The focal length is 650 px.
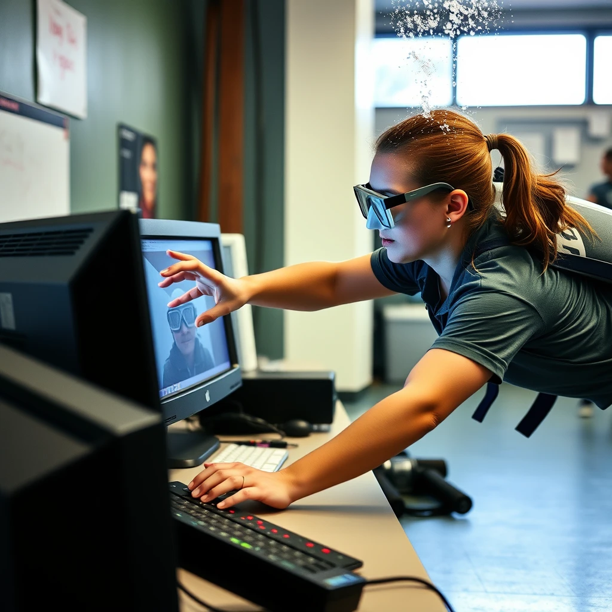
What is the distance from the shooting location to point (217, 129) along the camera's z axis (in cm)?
441

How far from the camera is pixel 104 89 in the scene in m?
2.77

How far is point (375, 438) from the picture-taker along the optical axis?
0.92 metres

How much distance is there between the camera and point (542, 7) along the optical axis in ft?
18.0

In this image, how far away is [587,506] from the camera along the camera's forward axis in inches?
103

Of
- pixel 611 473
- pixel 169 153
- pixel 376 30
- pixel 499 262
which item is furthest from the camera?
pixel 376 30

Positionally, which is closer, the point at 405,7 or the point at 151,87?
the point at 405,7

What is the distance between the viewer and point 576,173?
5719 mm

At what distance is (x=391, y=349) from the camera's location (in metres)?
5.31

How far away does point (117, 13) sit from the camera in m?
2.92

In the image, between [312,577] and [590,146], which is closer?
[312,577]

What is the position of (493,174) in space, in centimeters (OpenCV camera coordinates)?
(37, -26, 128)

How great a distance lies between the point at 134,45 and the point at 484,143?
2.47 metres

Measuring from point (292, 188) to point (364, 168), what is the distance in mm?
559

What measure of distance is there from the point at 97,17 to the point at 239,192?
167 cm

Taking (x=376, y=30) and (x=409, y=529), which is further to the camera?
(x=376, y=30)

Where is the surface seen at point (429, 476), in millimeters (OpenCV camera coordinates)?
(506, 699, 2664)

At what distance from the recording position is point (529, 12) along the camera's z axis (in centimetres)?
552

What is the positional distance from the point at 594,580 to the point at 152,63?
10.2 ft

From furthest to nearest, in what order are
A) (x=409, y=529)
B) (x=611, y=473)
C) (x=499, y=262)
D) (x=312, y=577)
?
1. (x=611, y=473)
2. (x=409, y=529)
3. (x=499, y=262)
4. (x=312, y=577)

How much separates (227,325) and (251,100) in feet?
10.9

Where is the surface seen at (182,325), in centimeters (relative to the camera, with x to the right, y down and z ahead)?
(-23, 4, 120)

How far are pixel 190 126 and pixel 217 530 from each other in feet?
12.6
